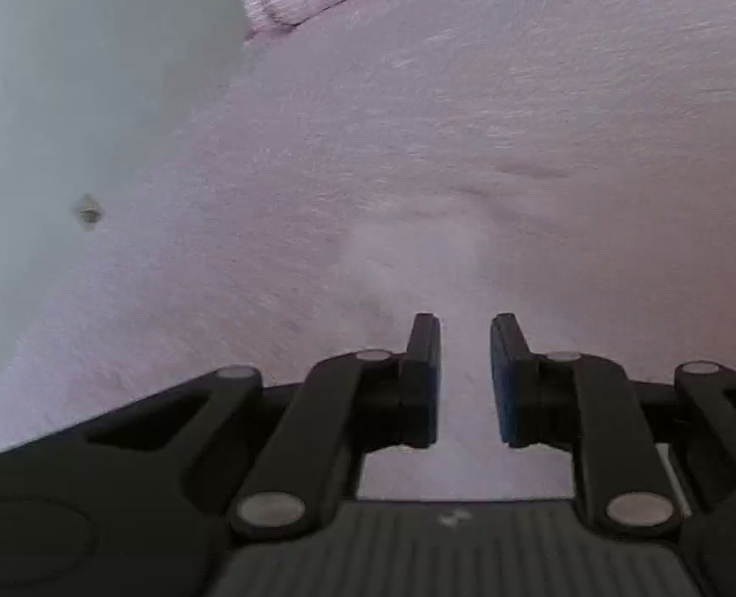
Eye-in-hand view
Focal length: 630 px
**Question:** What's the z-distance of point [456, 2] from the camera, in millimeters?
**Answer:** 598 millimeters or so.

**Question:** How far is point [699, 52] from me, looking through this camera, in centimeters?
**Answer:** Somewhere near 33.0 centimeters.

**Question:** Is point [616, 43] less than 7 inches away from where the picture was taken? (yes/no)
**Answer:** No.

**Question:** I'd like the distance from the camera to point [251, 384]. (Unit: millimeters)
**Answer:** It's about 95 millimeters away.

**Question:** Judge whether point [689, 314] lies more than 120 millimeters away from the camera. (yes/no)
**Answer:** Yes.

